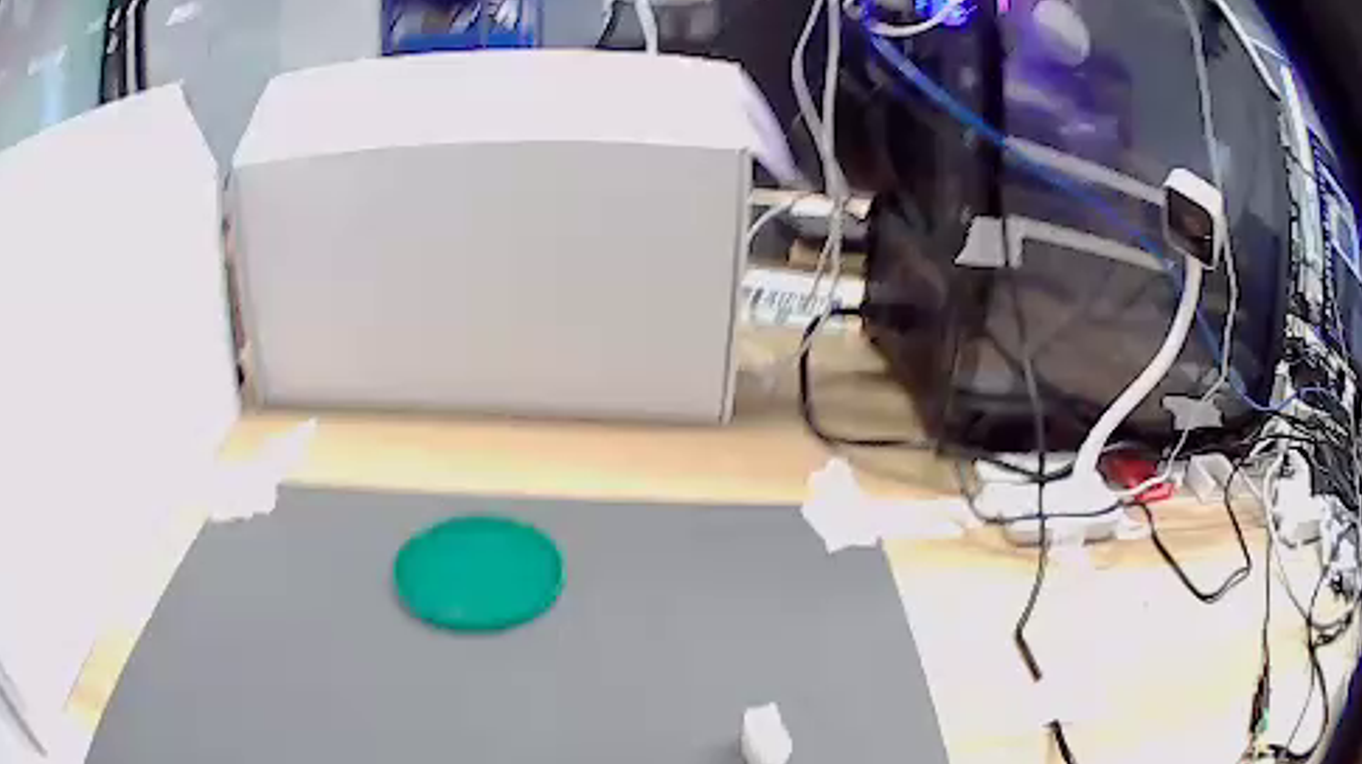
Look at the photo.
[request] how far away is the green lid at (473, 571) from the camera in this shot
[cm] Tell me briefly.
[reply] Along the camera's viewing axis, the green lid at (473, 571) is 39.0 cm out.
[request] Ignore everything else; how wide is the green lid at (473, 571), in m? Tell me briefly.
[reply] The green lid at (473, 571) is approximately 0.085 m in width.
